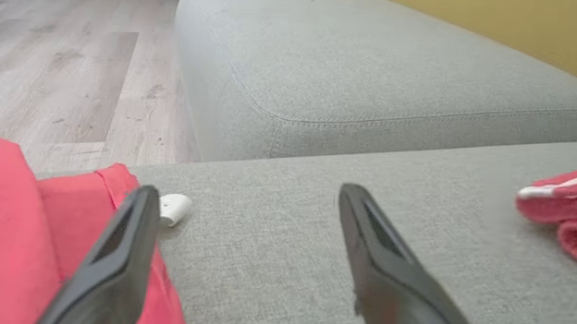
<question>Camera distance of the spot at (144,30)? In cm, please.</question>
<answer>217.7</answer>
<question>Tell me: the spot at (15,312) or the spot at (44,193), which is nearer the camera?</question>
<answer>spot at (15,312)</answer>
<question>How far from the camera would you say the spot at (237,96) is? In cm, please.</question>
<answer>62.2</answer>
<question>Given the spot at (36,15) and the spot at (16,74), return the one farther from the camera.</question>
<answer>spot at (36,15)</answer>
<question>The spot at (276,86) — depth? In cm, please.</question>
<answer>59.3</answer>
<question>how far between the spot at (144,30) and the spot at (15,312)
In cm, please.</question>
<answer>224.3</answer>
